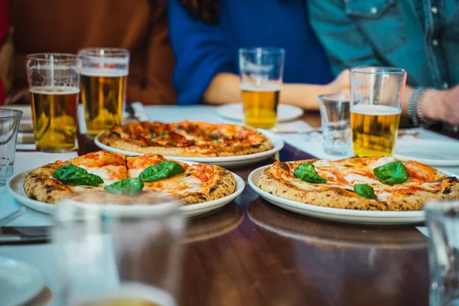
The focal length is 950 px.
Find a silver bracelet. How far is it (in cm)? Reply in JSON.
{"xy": [418, 107], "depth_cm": 191.0}
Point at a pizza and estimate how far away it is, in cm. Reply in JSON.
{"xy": [128, 180], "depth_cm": 113.7}
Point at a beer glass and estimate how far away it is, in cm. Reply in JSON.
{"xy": [53, 99], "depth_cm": 144.7}
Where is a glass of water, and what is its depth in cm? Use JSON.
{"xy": [336, 124], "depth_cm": 153.3}
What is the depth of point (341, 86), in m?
2.025
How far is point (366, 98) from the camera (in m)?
1.435
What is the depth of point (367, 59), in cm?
232.9
